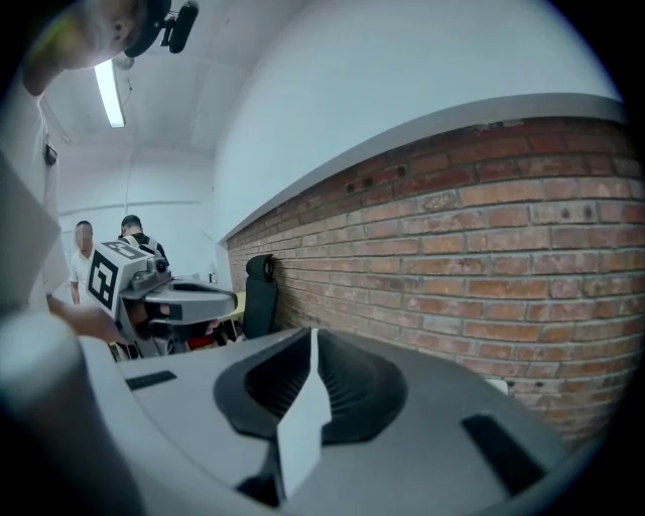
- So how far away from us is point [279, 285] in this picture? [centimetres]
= 101.6
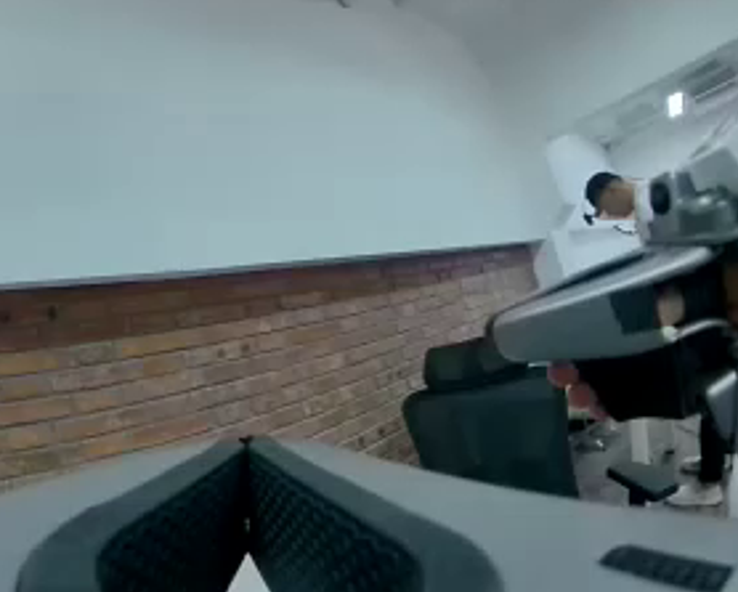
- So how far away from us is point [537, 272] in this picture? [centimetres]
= 322.2
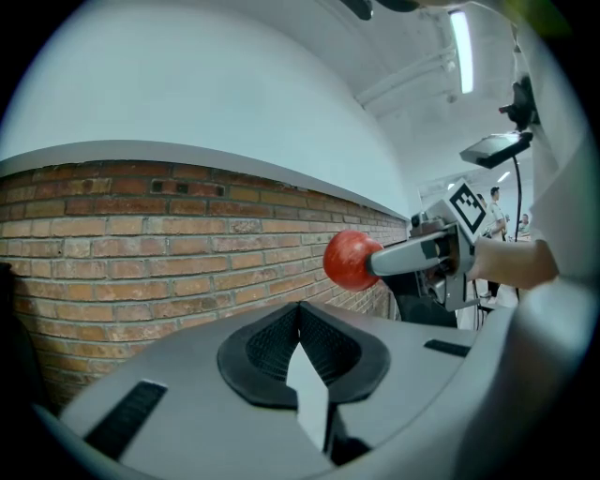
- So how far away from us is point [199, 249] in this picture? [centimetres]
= 37.0
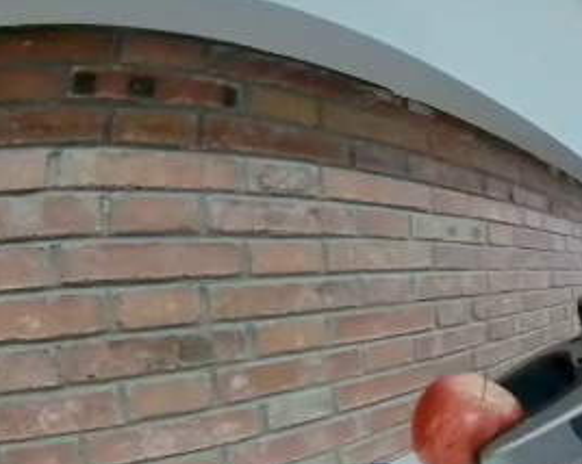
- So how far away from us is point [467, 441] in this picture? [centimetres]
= 14.4
